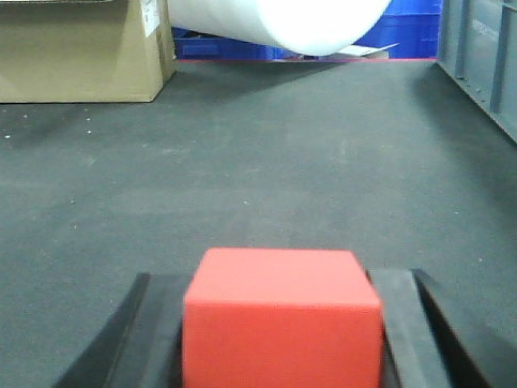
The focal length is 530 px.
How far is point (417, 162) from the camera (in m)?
0.80
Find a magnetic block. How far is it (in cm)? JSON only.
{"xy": [284, 324], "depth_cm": 8.5}
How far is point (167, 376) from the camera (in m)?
0.08
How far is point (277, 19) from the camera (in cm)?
111.6
